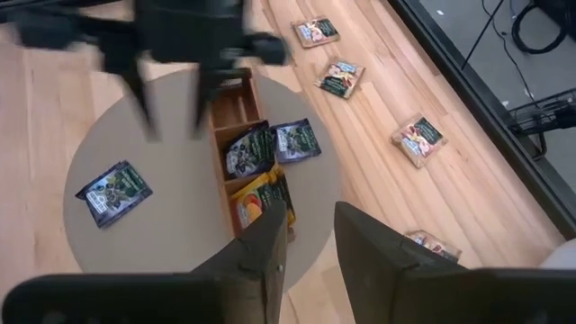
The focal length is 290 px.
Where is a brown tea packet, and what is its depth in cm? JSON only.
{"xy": [417, 139], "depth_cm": 45.2}
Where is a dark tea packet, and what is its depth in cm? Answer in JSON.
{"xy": [119, 189], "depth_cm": 39.2}
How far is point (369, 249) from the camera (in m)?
0.07
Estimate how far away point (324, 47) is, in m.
0.53
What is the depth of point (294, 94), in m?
0.48
